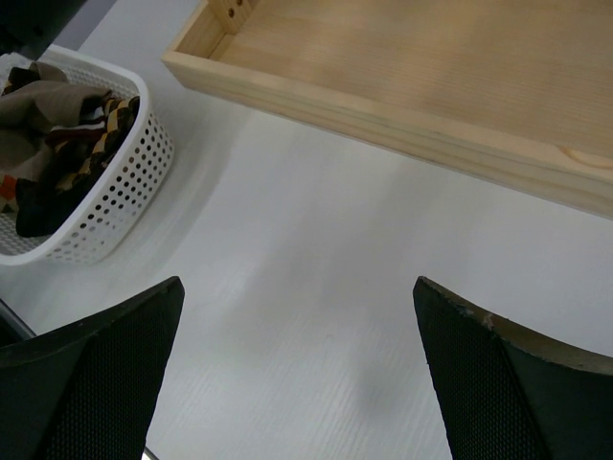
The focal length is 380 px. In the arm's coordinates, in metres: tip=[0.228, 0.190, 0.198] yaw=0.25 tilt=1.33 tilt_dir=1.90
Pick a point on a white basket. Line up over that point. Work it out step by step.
White basket: pixel (90, 234)
Spot straight below the gripper: (368, 349)
Error right in the picture ≈ -0.265 m
Error up in the picture ≈ 0.116 m
Picture right, in the arm's axes = (cos(yaw), sin(yaw)) = (cos(0.25), sin(0.25)) = (0.969, 0.247)
Picture up, in the arm's axes = (-sin(yaw), cos(yaw)) = (-0.247, 0.969)
Move = error right × picture right + error up × picture up = -0.265 × (0.969, 0.247) + 0.116 × (-0.247, 0.969) = (-0.285, 0.047) m
Target = tip + move = (0.228, 0.190) + (-0.285, 0.047) = (-0.057, 0.237) m
Distance to move = √((-0.285)² + 0.047²) = 0.289 m
Already lined up (within 0.02 m)? 0.289 ≥ 0.02, so no
